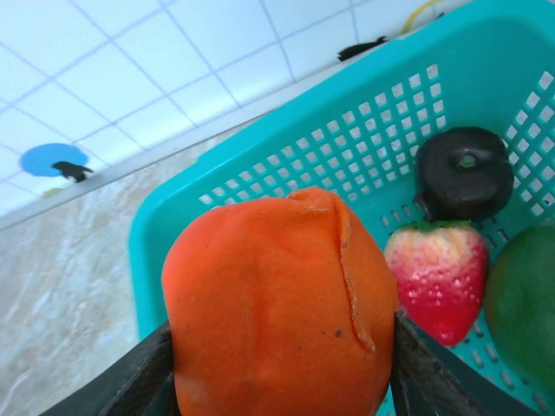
**Is the pebbly green fruit at (519, 301) positioned to the left or right of the gripper in this frame?**
Right

**Can you tell how far the pebbly green fruit at (519, 301) is from the camera?**
0.154 metres

